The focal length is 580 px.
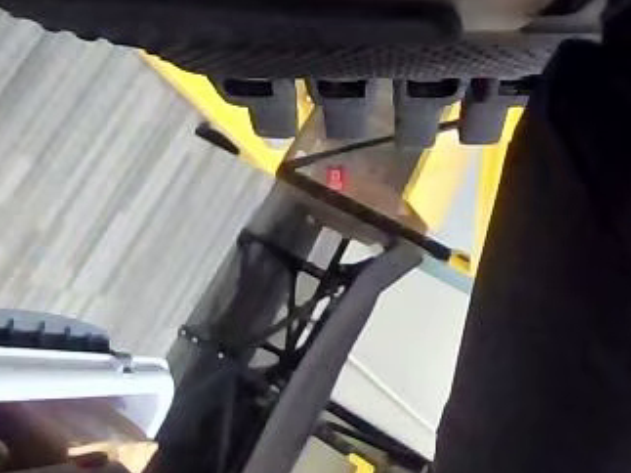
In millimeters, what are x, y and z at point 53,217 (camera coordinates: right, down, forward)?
(-501, -40, 1194)

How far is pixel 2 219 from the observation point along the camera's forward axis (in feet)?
3.553

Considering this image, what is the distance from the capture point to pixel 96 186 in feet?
4.153

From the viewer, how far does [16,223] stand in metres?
1.119

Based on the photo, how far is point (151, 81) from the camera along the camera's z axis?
1246 millimetres

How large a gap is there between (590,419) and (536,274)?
1.3cm

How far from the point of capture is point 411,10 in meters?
0.056

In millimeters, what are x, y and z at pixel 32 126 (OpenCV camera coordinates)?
(-474, -190, 1031)

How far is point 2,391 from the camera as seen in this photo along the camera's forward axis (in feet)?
1.276

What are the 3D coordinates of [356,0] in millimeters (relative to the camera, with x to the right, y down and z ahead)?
(4, -23, 54)

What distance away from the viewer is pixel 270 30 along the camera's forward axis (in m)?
0.062

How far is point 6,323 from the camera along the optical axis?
16.28 inches

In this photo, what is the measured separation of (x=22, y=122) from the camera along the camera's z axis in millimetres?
1009
